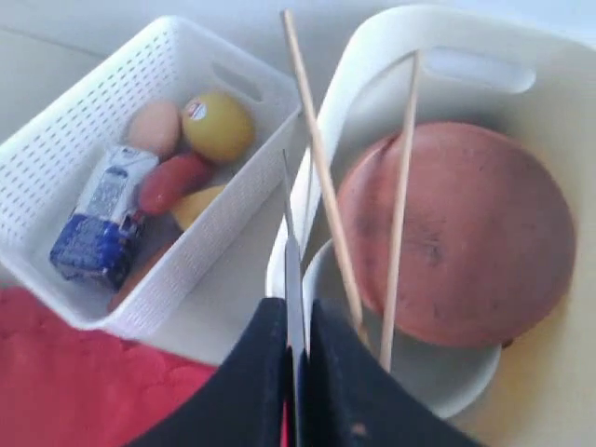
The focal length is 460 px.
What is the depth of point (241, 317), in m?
0.348
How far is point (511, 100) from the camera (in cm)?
33.5
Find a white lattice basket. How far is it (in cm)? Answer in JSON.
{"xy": [174, 60], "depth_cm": 39.8}
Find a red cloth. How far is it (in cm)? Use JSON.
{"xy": [77, 388], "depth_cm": 31.8}
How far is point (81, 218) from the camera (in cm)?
32.6
